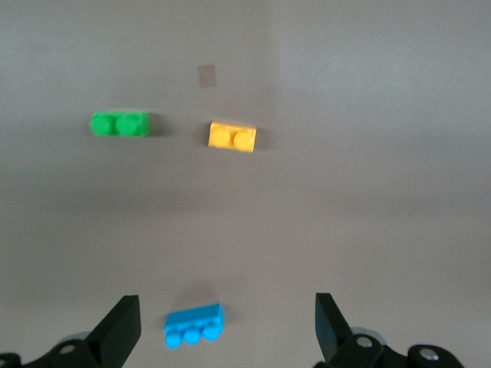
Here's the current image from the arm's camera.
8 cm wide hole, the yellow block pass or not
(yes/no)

Yes.

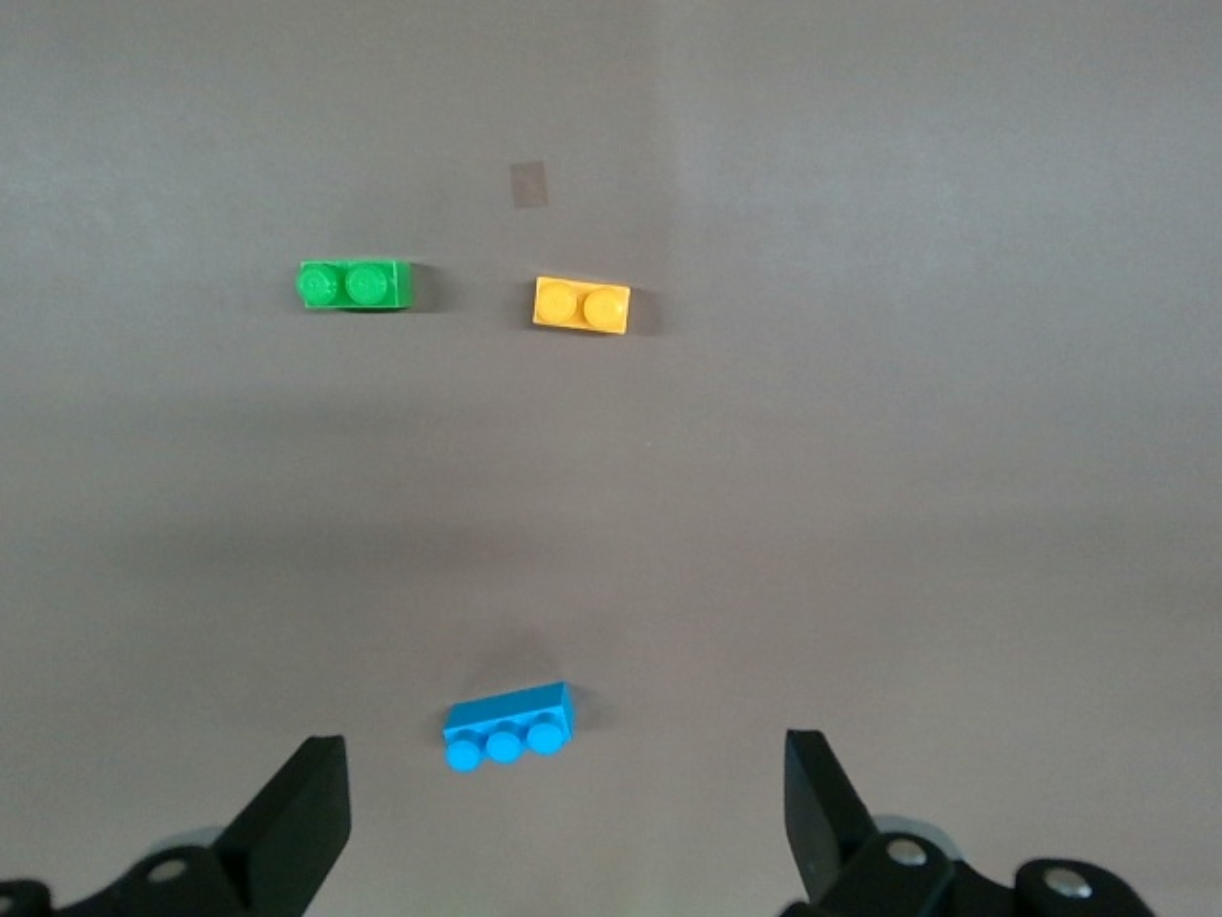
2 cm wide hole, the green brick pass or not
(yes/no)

No.

